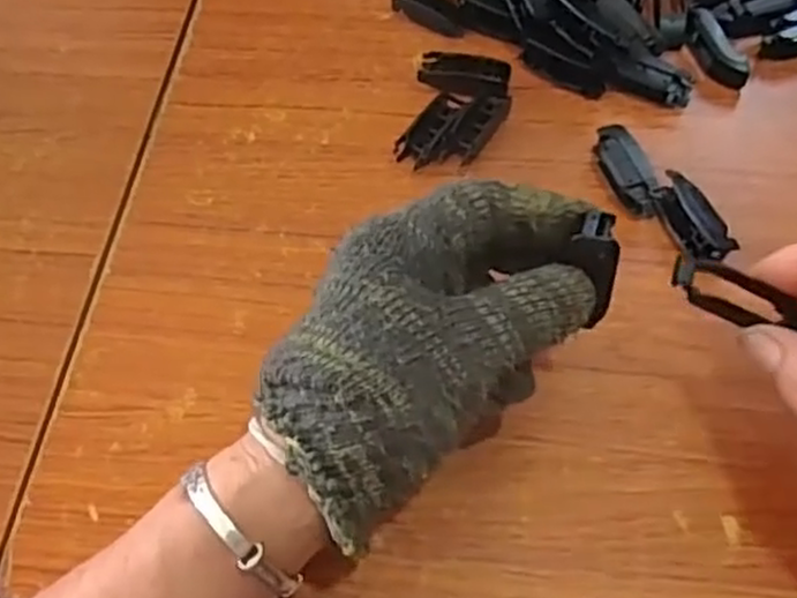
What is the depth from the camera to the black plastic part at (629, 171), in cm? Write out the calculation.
Opposite edges: (601, 126), (654, 214)
Real span across the view ≈ 5.1 cm
Span in pixels = √((654 − 601)² + (214 − 126)²) = 103 px
Focal length ≈ 820 px
Depth = focal length × real span / span in pixels = 820 × 5.1 / 103 = 40.6 cm
